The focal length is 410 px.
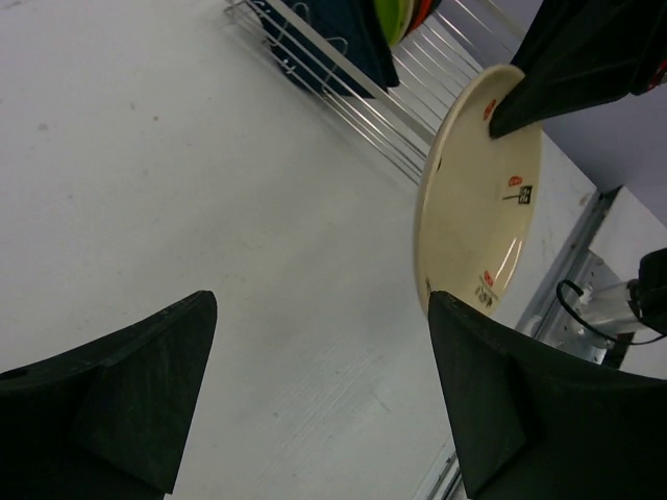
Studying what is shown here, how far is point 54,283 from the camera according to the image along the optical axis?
1.182 feet

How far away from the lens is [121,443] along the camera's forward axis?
86 millimetres

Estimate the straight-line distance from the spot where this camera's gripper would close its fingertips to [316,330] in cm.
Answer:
29.4

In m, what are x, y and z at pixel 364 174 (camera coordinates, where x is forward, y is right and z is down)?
(0.534, 0.037, -0.106)

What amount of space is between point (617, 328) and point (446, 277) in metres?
0.444

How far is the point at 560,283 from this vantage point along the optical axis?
22.91 inches

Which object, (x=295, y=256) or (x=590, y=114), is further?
(x=590, y=114)

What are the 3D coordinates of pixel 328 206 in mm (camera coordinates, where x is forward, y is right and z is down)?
(496, -9, -59)

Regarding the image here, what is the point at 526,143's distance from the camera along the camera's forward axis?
0.258 metres

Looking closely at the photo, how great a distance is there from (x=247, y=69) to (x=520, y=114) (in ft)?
1.324

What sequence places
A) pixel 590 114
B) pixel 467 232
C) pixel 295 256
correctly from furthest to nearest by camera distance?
pixel 590 114
pixel 295 256
pixel 467 232

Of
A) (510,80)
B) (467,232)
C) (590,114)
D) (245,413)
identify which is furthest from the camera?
(590,114)

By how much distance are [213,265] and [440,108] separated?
1.423 ft

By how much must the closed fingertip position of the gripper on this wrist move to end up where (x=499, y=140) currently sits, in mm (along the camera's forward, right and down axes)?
(98, 106, -87)

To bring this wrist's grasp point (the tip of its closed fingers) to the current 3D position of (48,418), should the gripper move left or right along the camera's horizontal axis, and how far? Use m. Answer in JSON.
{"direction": "left", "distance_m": 0.040}

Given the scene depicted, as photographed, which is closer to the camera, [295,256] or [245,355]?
[245,355]

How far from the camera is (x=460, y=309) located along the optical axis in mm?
121

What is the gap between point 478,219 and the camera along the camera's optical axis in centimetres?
25.9

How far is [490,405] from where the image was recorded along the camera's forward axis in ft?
0.305

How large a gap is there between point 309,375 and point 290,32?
0.394m

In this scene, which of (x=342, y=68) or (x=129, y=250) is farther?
(x=342, y=68)

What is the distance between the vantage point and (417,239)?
186 millimetres

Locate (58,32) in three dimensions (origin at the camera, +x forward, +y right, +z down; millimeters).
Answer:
(445, -306, -246)

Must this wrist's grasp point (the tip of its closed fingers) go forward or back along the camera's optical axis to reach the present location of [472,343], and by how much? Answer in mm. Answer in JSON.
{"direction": "back", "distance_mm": 46}

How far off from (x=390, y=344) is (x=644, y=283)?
1.058 feet

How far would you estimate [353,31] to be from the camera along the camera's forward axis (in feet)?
1.480

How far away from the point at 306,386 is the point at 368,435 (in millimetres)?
82
